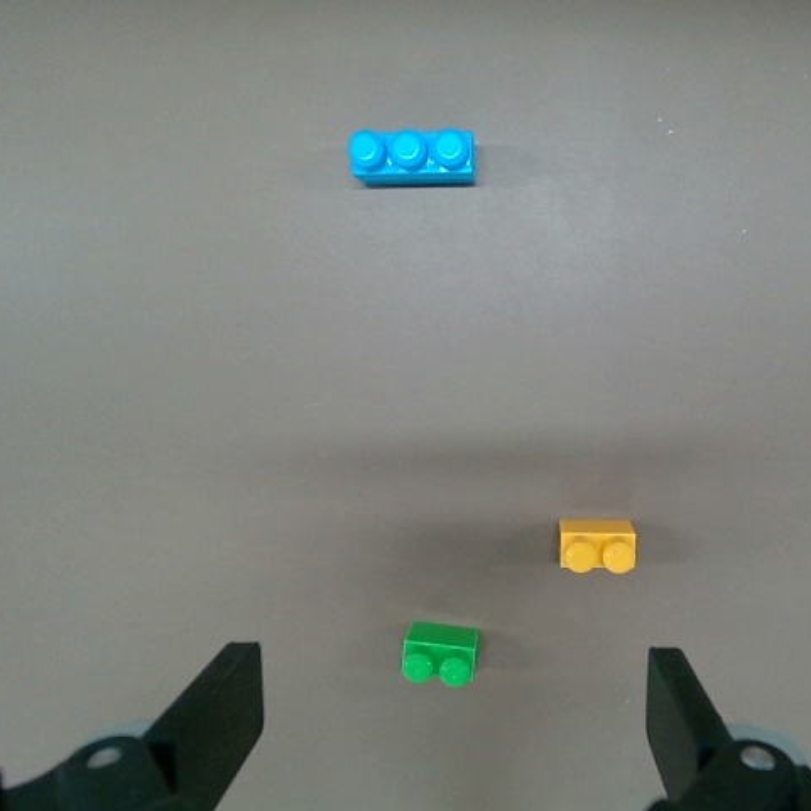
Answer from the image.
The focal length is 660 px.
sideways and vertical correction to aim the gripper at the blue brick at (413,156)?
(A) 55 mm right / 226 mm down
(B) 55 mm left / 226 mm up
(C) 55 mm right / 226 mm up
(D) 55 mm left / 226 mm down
(B) 55 mm left / 226 mm up
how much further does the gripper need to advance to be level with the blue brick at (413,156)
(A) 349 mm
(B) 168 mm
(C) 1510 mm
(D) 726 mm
(A) 349 mm
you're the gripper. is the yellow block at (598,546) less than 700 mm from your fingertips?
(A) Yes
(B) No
(A) Yes
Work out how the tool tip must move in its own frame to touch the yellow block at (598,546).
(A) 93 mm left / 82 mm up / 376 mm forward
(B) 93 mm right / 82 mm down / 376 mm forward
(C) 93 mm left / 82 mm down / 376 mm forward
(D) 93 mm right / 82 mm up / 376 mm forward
(B) 93 mm right / 82 mm down / 376 mm forward
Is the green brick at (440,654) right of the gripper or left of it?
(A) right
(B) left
(B) left
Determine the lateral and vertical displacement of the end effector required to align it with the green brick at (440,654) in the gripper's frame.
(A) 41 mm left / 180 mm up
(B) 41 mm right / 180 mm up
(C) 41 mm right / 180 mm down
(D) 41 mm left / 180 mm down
(D) 41 mm left / 180 mm down
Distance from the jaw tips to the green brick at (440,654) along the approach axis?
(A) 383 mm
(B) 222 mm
(A) 383 mm
